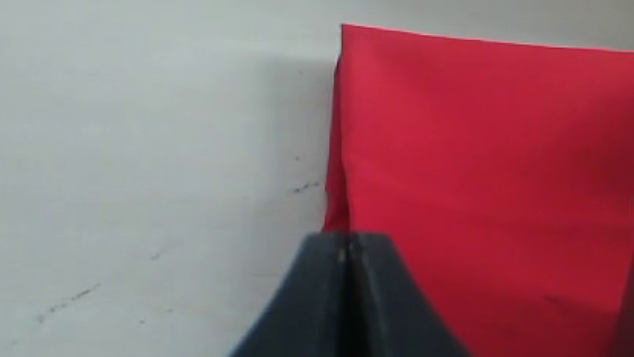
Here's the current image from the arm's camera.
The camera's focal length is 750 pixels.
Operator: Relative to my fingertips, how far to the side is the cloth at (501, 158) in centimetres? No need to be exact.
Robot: right by 8
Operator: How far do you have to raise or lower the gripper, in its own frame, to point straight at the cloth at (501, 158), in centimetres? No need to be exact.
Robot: down by 10
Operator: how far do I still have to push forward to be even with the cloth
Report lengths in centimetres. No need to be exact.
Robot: 25
